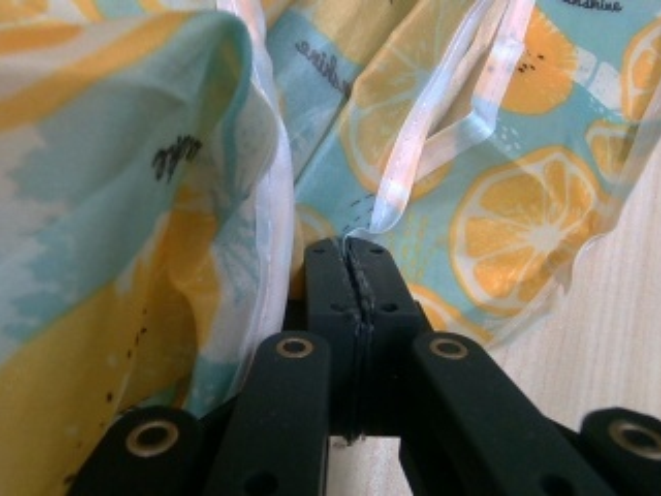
how far between point column 89, row 292 and point column 633, row 34
A) 96.1 cm
B) 16.5 cm
C) 29.6 cm
D) 53.4 cm
B) 16.5 cm

How far is point column 331, row 106 to point column 176, row 184?
A) 2.6 cm
B) 4.5 cm
C) 1.5 cm
B) 4.5 cm

Point column 176, row 184 or point column 659, row 335, which one's closer?
A) point column 176, row 184
B) point column 659, row 335
A) point column 176, row 184

what is distance of point column 451, row 118 to the camera
A) 10.9 cm
B) 22.6 cm
A) 10.9 cm

I'm trying to figure out if point column 89, row 292 or point column 633, row 34 is closer to the camera. Which?
A) point column 89, row 292
B) point column 633, row 34
A) point column 89, row 292

